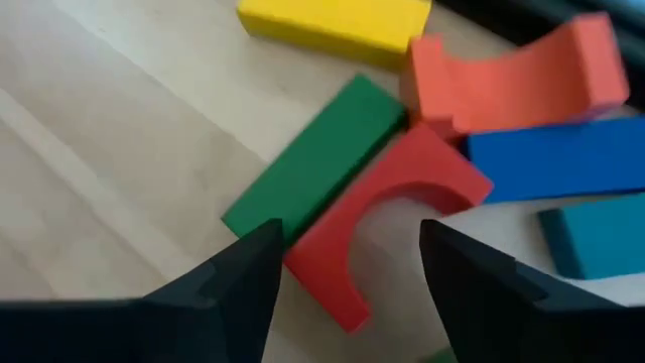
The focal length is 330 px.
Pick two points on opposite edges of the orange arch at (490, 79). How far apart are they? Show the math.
Real span ≈ 6.2 cm
Edge pixels: (415, 89), (621, 62)
Span in pixels = √((621 - 415)² + (89 - 62)²) = 208 px
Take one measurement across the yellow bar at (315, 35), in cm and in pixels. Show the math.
Real span ≈ 6.9 cm
Edge pixels: (257, 35), (415, 35)
Span in pixels = 415 - 257 = 158 px
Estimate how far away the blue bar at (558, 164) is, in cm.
11.6
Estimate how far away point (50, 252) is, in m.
0.141
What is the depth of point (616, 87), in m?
0.099
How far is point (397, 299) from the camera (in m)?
0.121
